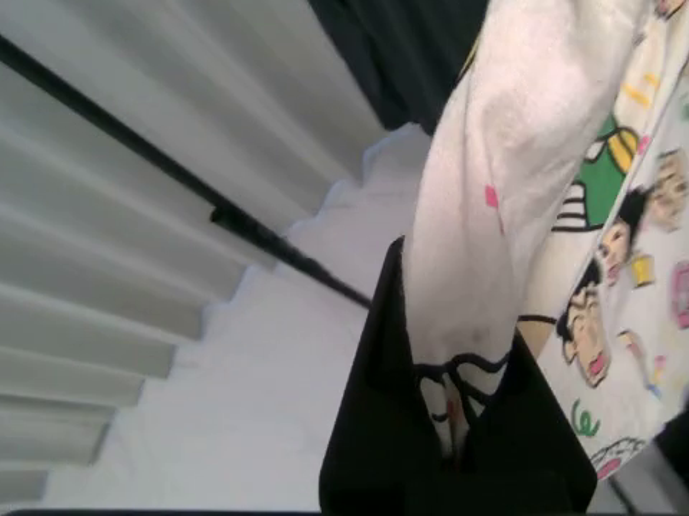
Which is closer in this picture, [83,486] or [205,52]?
[205,52]

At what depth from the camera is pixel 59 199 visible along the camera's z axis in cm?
118.9

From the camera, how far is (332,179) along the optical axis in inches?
63.45

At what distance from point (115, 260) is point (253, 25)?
74.2cm

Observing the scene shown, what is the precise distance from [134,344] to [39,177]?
0.649 meters

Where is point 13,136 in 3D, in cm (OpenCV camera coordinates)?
(-70.8, -26.2, 105.8)

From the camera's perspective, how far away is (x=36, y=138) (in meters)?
1.081

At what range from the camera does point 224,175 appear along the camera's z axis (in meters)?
1.407

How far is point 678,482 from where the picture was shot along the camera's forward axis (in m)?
0.654

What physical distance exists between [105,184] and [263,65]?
1.644 ft

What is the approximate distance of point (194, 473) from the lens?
1470 millimetres

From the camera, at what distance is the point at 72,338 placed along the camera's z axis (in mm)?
1421

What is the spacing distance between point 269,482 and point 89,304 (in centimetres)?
71.4

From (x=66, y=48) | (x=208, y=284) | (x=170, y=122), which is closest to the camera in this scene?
(x=66, y=48)

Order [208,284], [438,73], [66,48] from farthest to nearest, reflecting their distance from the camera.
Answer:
[208,284]
[66,48]
[438,73]

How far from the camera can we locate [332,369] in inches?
53.54

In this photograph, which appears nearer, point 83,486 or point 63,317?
point 63,317

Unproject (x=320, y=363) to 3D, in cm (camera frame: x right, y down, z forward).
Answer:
(-6.6, 31.2, 138.7)

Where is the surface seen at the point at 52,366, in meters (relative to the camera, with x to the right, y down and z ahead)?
(-0.853, 0.319, 1.434)

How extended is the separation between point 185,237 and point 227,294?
28.8 cm

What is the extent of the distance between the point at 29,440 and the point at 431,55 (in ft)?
5.502

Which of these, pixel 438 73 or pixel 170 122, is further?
pixel 170 122

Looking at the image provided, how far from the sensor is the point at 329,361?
1.374 meters
